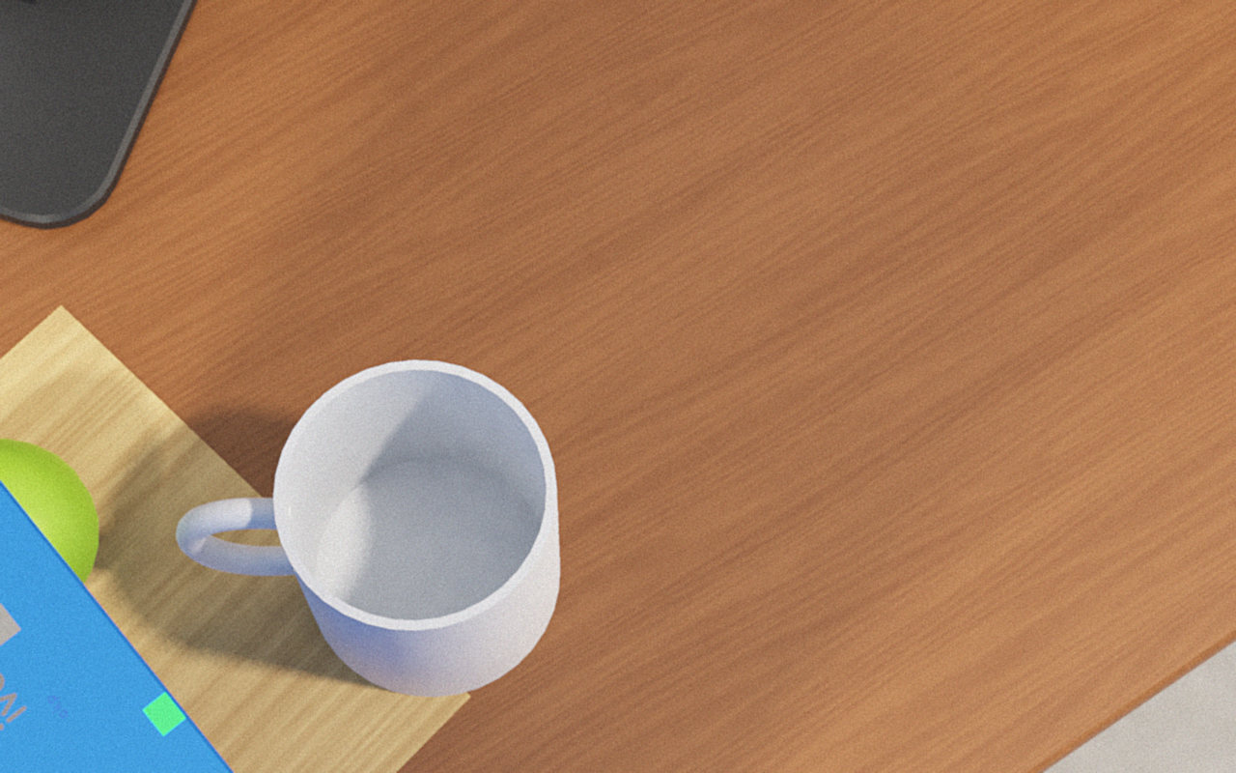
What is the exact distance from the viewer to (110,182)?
2.760 feet

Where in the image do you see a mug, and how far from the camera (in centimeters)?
[407, 527], 80.1 centimeters

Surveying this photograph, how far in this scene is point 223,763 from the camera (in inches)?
18.23

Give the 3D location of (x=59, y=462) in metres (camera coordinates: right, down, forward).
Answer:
(-0.187, 0.025, 0.768)

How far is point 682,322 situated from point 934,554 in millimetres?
124

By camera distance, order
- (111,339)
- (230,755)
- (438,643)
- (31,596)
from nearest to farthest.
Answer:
(31,596), (438,643), (230,755), (111,339)

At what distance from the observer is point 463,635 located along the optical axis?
2.344 ft

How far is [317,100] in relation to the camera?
0.863m

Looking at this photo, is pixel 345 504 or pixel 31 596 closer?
pixel 31 596

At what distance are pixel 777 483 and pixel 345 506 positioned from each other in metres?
0.153

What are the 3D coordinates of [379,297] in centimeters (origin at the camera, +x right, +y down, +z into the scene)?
(-8.7, -3.3, 83.6)

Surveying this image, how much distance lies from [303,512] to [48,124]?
19.7cm

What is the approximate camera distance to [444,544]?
799mm

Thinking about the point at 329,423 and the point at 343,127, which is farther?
the point at 343,127

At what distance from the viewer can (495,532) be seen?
80.1cm

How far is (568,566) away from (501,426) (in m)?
0.074

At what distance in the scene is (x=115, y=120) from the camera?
33.38 inches

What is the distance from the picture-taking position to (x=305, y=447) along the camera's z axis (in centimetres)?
73.0
